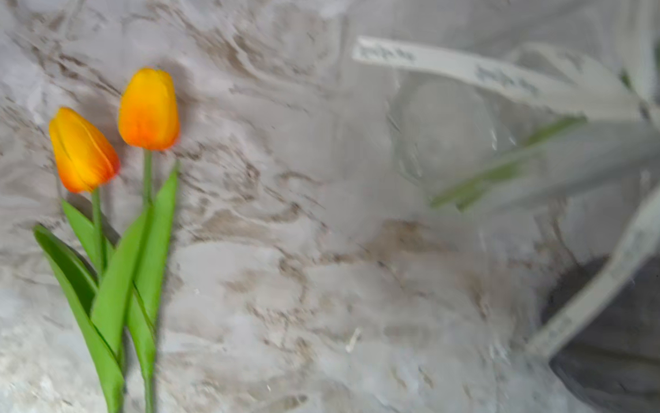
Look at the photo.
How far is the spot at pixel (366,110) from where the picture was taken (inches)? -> 11.2 inches from the camera.
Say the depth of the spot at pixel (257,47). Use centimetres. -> Maybe 26.0 centimetres.
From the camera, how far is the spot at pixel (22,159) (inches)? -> 8.0 inches from the camera.
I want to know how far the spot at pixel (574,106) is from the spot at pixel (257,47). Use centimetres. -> About 17.5 centimetres.
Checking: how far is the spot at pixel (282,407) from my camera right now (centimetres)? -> Somewhere near 24.8 centimetres.
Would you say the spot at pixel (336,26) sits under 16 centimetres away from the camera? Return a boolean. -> false
